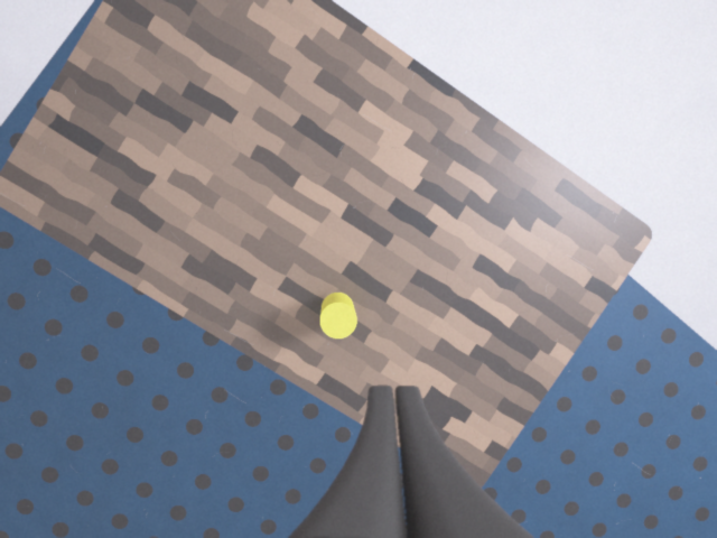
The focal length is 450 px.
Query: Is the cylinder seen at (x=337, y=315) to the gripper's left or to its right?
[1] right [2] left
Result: 2
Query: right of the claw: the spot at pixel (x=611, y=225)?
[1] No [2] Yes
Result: 2
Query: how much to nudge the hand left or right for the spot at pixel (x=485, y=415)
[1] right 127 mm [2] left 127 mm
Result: 1
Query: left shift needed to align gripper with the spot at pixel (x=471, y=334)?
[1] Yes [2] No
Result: 2
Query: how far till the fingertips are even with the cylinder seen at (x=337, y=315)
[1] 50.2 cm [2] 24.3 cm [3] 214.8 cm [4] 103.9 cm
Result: 2
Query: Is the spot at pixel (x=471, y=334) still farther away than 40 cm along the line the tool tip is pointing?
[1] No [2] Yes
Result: 1
